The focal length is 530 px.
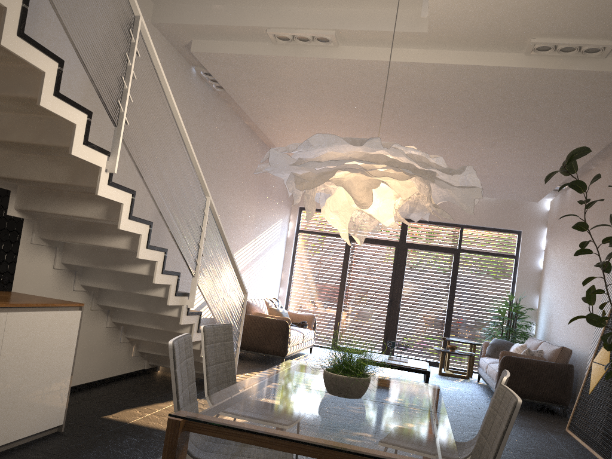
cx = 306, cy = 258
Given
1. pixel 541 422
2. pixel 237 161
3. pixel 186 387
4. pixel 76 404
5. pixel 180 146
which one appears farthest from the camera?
pixel 237 161

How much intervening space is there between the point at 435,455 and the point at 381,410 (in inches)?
23.1

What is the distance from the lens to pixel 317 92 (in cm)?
601

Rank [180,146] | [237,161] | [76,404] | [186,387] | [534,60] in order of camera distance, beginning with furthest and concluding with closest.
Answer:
[237,161]
[534,60]
[76,404]
[180,146]
[186,387]

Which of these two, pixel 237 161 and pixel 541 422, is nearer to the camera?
pixel 541 422

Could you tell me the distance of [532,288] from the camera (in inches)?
404

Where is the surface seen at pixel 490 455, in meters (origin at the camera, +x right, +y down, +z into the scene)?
(0.70, 0.75, 2.02)

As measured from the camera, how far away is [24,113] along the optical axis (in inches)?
120

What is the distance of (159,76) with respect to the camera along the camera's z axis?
12.0 feet

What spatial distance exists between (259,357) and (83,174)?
5.57m

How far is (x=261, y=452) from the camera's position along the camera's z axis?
2374 millimetres

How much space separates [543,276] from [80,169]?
9051 mm

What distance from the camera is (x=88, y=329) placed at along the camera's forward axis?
4.79 metres

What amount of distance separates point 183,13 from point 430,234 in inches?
283

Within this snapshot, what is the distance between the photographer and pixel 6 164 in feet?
11.2

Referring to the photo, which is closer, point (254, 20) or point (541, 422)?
point (254, 20)

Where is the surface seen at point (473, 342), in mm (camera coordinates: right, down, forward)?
(3123, 1568, 9860)

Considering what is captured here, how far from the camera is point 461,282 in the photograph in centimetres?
1071

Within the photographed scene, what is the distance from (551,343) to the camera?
7744 mm

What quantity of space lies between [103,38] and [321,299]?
8.67 meters

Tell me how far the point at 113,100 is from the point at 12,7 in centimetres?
79

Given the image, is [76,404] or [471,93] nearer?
[76,404]

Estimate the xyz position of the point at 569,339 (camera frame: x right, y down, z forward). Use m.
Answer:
(3.94, 1.20, 7.91)
